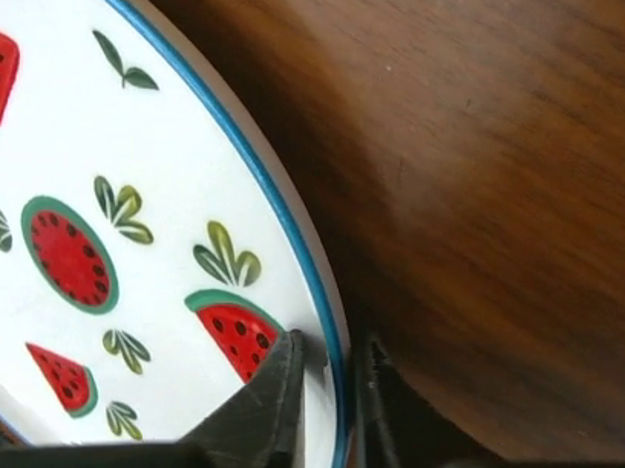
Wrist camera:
Is the surface at 219,357 or the surface at 432,271 the nearer one?
A. the surface at 432,271
B. the surface at 219,357
A
How much distance lies between the surface at 477,126 and the surface at 147,242, point to point?
A. 17.6 cm
B. 5.3 cm
C. 9.7 cm
C
the depth at the surface at 610,208?
A. 6.4 cm
B. 10.6 cm
B
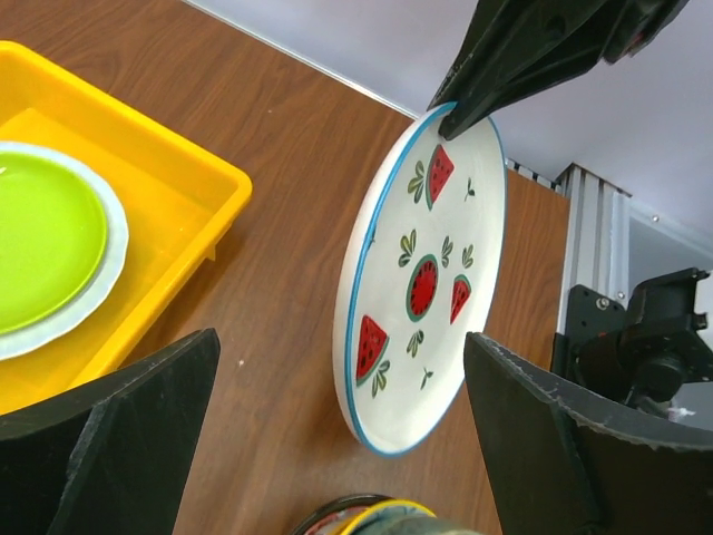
Is the surface at 416,231 or the surface at 435,418 the nearer one?
A. the surface at 416,231
B. the surface at 435,418
A
How much distance lies between the surface at 435,418 and the surface at 118,251, point to point?
A. 18.3 cm
B. 26.4 cm
B
the depth at the surface at 118,251?
A. 33.0 cm
B. 61.9 cm
A
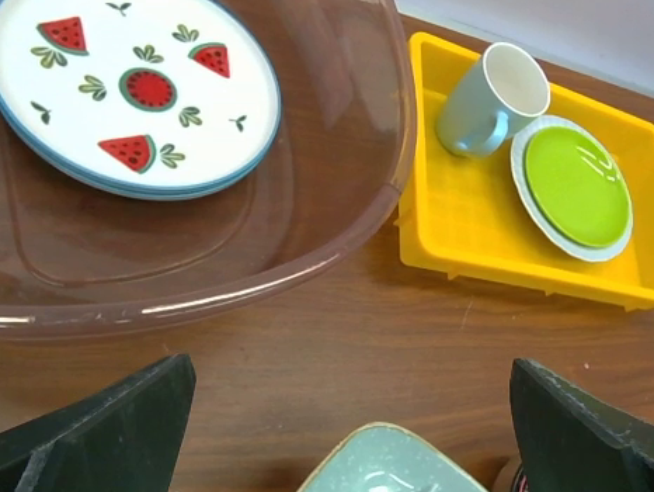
Is the surface at 439,30 or the surface at 350,291 the nearer one?
A. the surface at 350,291
B. the surface at 439,30
A
How much distance lies between the surface at 350,291 and the surface at 640,487, point to point?
A. 173.8 cm
B. 85.3 cm
C. 41.9 cm
D. 354.1 cm
C
the depth at the surface at 197,28?
A. 21.9 cm
B. 48.1 cm
B
